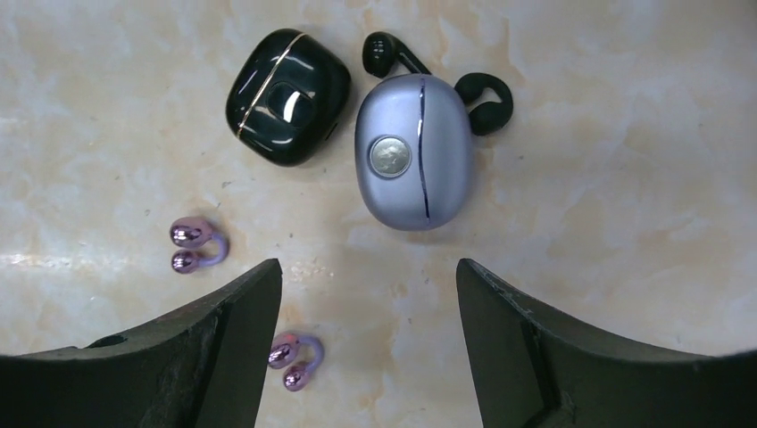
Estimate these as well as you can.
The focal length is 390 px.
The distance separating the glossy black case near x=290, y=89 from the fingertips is 78 mm.
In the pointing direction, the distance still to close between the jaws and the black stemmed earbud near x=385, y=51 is 74 mm.
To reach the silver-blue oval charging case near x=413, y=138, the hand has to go right.
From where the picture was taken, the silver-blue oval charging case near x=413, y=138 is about 147 mm away.
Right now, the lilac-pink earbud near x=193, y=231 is 90 mm from the gripper tips.
